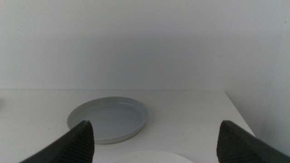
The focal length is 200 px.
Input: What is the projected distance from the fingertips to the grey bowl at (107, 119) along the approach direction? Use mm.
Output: 341
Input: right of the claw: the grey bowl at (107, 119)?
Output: No
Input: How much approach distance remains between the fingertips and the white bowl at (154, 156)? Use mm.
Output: 201
